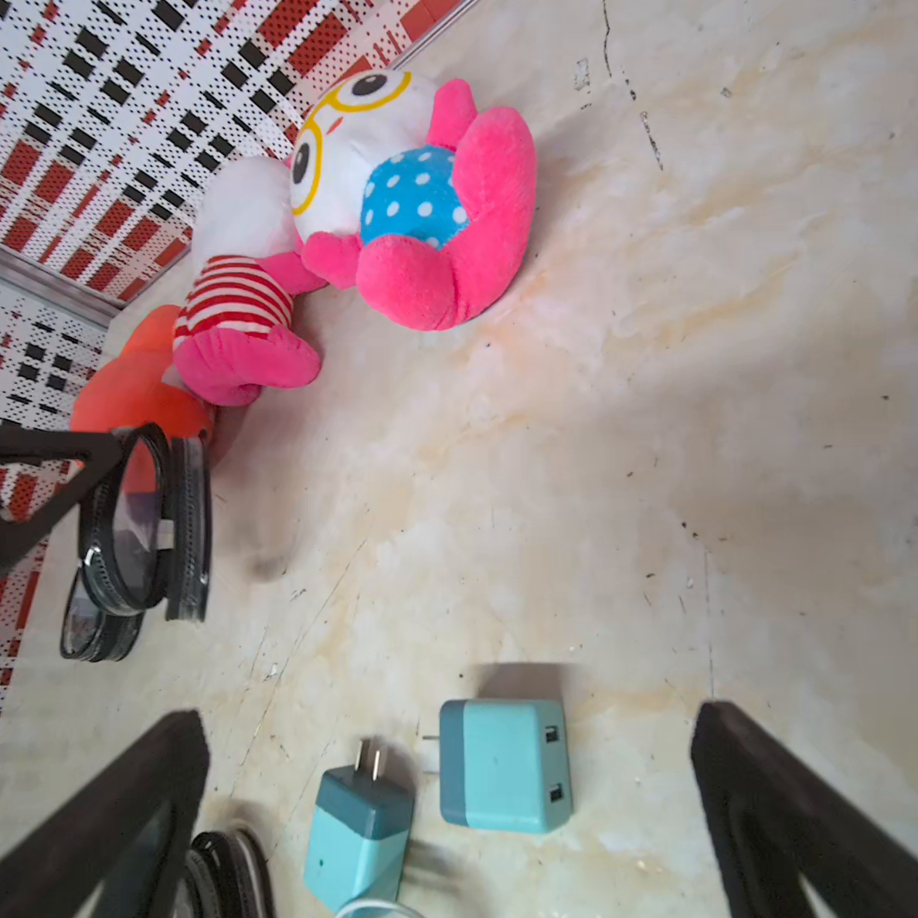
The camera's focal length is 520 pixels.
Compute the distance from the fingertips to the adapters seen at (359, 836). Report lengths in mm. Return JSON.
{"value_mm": 167}
